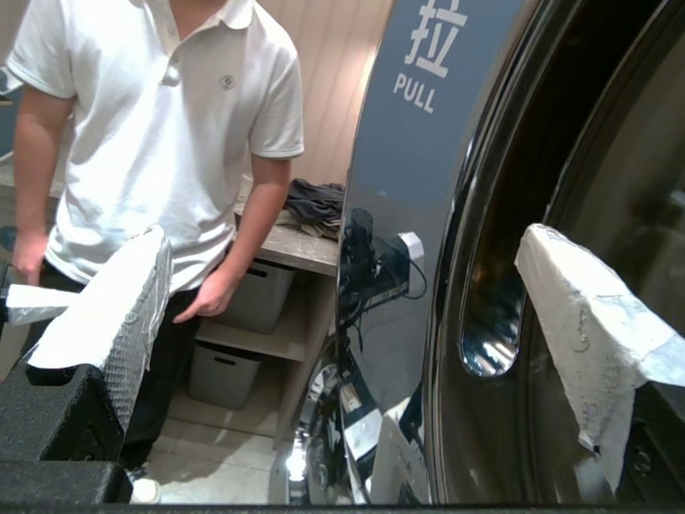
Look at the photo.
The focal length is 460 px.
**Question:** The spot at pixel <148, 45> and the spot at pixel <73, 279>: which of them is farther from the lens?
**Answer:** The spot at pixel <73, 279>.

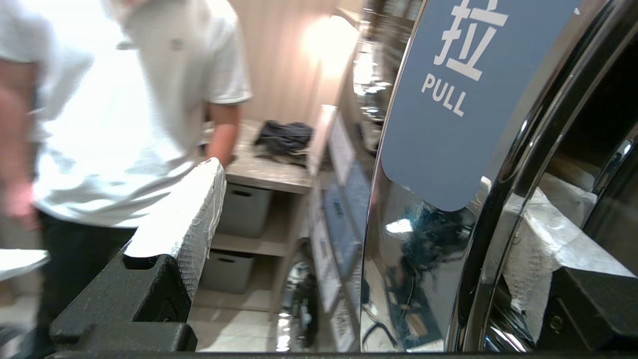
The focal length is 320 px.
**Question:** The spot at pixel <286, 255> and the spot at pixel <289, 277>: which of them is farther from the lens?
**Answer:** The spot at pixel <286, 255>.

